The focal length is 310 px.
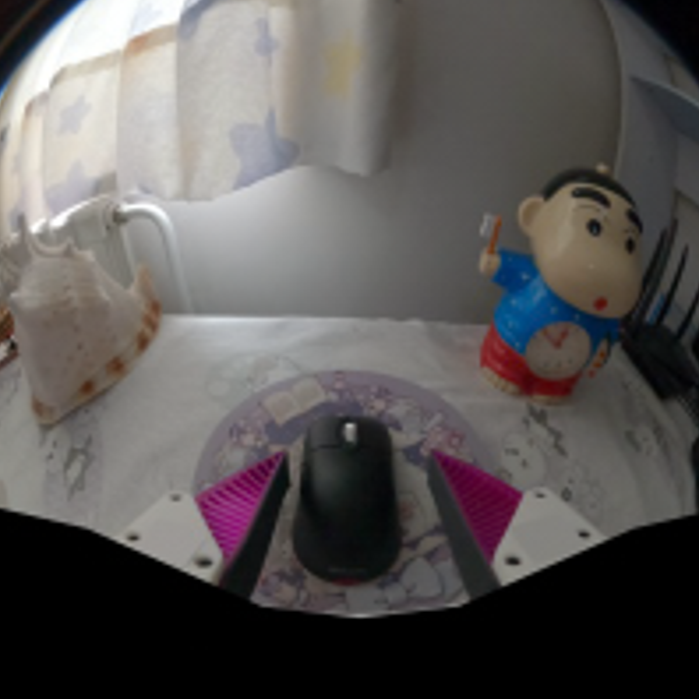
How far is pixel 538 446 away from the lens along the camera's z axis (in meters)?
0.215

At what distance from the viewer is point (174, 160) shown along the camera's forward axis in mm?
292

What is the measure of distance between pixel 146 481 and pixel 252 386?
0.122 m

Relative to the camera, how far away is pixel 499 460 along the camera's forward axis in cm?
20.7

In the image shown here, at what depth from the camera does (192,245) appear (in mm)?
476

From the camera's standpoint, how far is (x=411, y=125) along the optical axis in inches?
13.39

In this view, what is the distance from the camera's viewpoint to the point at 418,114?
1.074 feet

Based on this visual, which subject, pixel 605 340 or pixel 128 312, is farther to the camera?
pixel 128 312

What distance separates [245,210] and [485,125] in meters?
0.394

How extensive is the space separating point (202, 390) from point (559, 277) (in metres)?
0.288

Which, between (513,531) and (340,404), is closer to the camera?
(513,531)

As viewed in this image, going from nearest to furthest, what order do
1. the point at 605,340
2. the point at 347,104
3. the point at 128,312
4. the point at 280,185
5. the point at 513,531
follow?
the point at 513,531, the point at 605,340, the point at 128,312, the point at 347,104, the point at 280,185

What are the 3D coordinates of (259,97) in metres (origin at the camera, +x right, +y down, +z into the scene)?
(-0.108, -0.289, 0.253)

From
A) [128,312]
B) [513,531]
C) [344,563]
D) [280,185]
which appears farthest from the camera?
[280,185]

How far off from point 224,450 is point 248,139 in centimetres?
32.1

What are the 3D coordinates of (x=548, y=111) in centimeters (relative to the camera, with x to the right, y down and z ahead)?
(30.4, -36.5, 28.1)

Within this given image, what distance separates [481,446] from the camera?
0.215 meters

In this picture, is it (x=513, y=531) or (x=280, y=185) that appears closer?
(x=513, y=531)

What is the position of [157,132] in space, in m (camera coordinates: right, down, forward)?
(-0.255, -0.276, 0.259)

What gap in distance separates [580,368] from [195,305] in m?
0.625

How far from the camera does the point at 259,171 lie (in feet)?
1.057

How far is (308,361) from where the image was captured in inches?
10.69

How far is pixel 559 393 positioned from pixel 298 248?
0.429 metres
